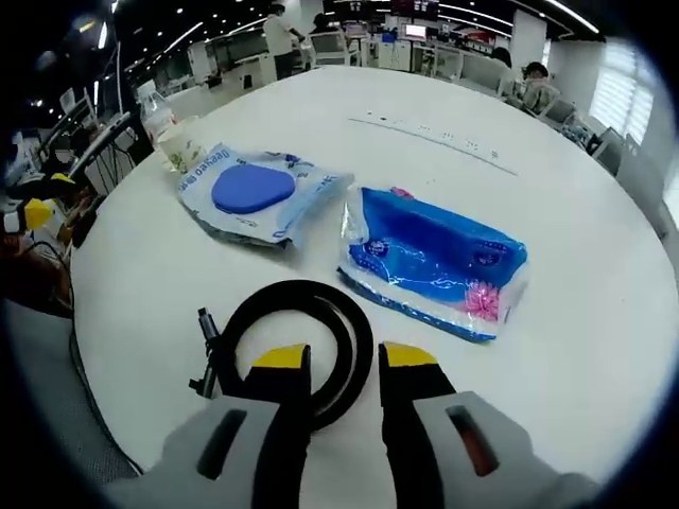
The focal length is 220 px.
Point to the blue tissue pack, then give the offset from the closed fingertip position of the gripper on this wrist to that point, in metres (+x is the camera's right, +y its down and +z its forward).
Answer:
(435, 259), offset (0.059, -0.049, 0.034)

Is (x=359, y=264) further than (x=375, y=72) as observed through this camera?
No

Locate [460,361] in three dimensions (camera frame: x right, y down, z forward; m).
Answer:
(0.081, 0.077, 0.126)

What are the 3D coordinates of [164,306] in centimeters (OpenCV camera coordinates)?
(-16.7, 5.3, 15.6)

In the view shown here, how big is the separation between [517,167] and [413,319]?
1.050ft

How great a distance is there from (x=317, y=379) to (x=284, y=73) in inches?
149.81

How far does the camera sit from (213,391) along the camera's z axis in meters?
0.117

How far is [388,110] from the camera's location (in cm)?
37.0

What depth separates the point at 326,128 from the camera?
1.062 feet

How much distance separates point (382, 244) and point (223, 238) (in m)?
0.151

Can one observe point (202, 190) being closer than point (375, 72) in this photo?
Yes

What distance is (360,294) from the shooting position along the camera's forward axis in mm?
161

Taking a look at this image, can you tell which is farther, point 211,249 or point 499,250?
point 211,249

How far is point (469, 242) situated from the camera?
5.56 inches

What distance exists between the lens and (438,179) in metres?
0.237

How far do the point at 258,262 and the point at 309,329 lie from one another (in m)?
0.074

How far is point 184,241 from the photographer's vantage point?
0.200 metres

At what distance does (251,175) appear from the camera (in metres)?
0.236

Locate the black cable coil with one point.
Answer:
[363,345]
